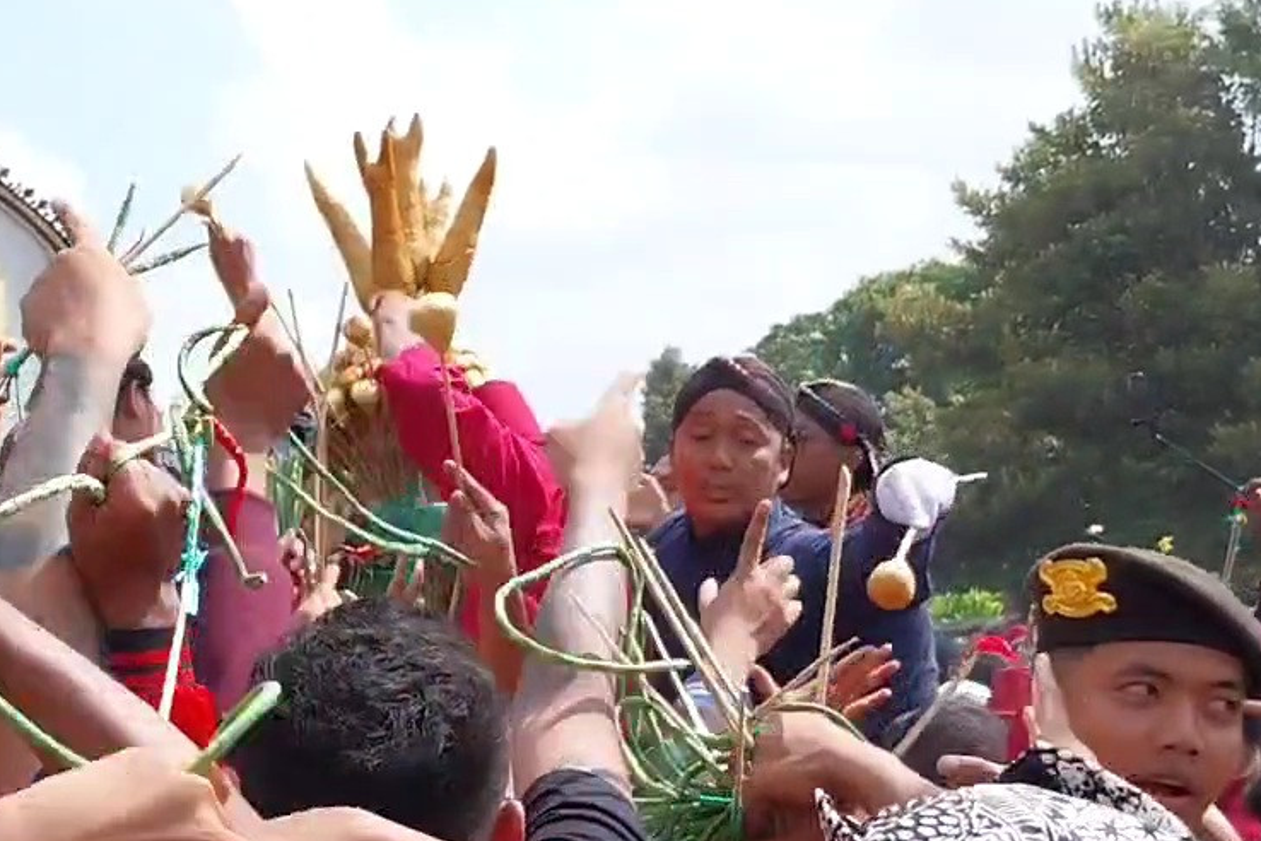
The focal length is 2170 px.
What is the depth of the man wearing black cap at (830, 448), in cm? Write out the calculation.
Endpoints: (843, 381), (823, 527)
Real size: about 30.7 cm
Apparent size = sqrt((843 - 823)^2 + (527 - 381)^2) = 147 px
Depth = focal length * real size / apparent size = 2170 * 30.7 / 147 = 453.2 cm
